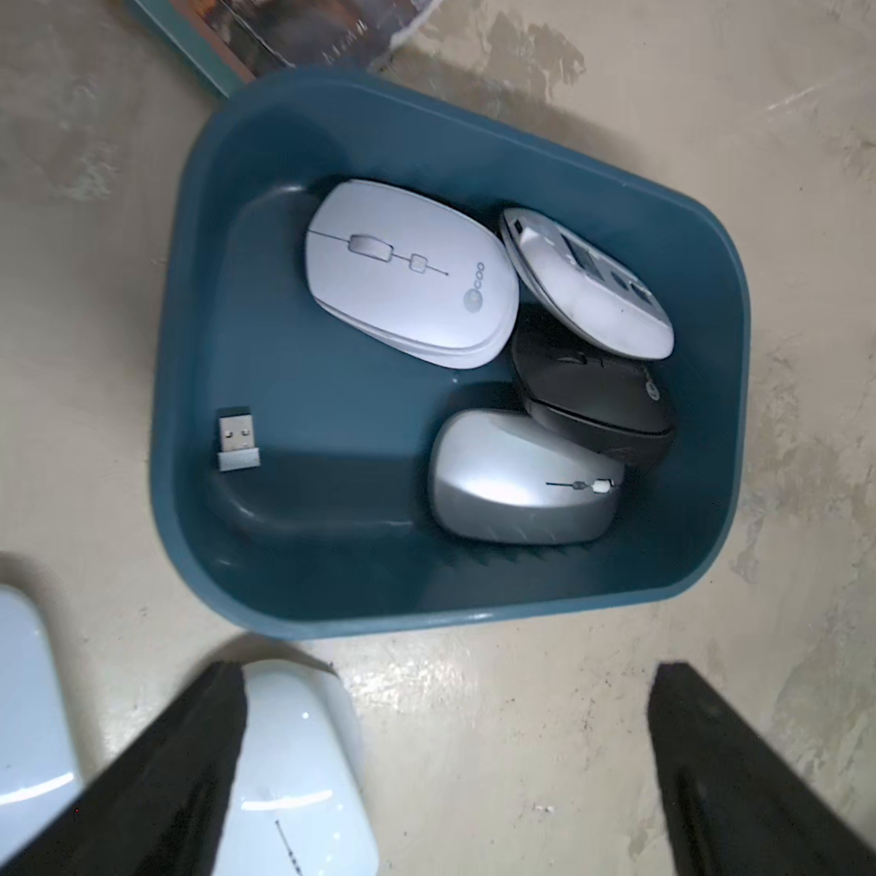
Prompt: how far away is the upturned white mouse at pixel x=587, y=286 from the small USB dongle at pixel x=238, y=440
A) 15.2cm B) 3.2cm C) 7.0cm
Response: A)

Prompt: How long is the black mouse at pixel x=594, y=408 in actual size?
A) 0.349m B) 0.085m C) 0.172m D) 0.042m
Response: B)

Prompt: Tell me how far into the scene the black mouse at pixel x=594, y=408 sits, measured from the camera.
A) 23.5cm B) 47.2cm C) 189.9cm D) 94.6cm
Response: A)

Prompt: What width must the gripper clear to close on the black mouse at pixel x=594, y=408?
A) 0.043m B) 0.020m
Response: A)

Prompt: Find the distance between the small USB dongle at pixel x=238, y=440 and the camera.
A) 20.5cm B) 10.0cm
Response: A)

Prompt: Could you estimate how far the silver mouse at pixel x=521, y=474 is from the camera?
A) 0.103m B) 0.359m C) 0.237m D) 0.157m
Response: C)

